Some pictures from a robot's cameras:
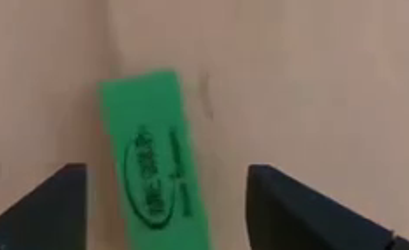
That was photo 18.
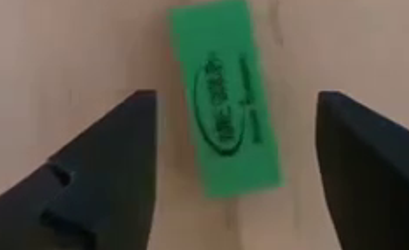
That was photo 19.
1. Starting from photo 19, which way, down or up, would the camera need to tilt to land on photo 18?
up
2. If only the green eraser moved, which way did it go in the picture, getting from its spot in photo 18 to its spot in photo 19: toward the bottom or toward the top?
toward the top
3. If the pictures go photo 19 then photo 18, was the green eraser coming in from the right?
yes
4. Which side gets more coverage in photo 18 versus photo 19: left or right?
right
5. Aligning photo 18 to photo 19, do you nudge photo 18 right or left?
right
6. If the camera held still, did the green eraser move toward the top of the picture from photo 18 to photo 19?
yes
